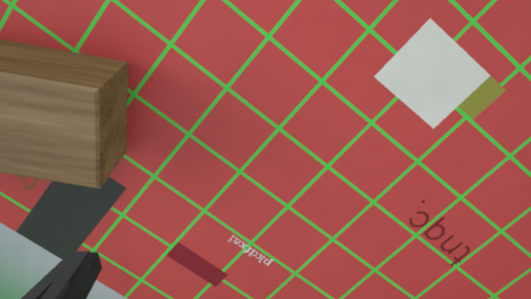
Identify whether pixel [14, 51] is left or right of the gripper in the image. left
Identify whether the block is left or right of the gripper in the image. left
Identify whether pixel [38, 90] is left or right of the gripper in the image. left
